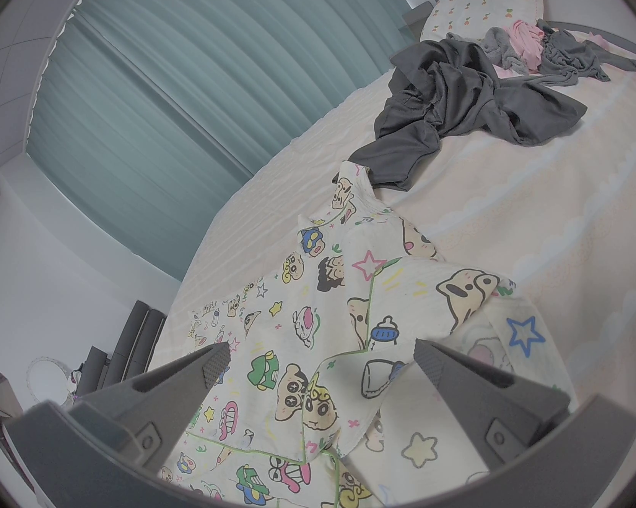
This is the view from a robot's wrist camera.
[INFO] depth reading for the spot at pixel x=385, y=390: 4.1 inches.
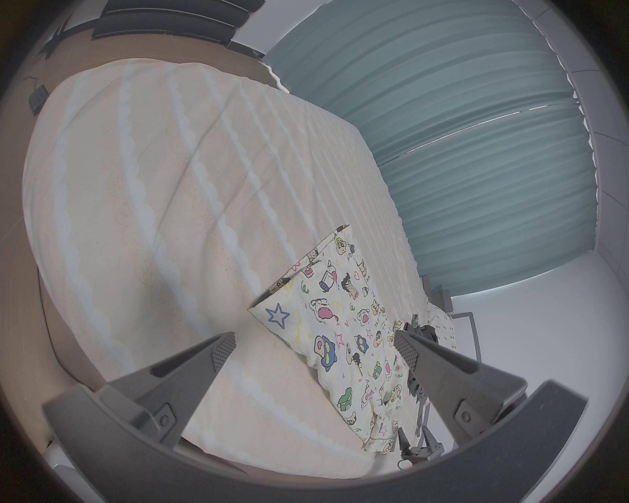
[INFO] depth reading for the spot at pixel x=248, y=241: 7.7 inches.
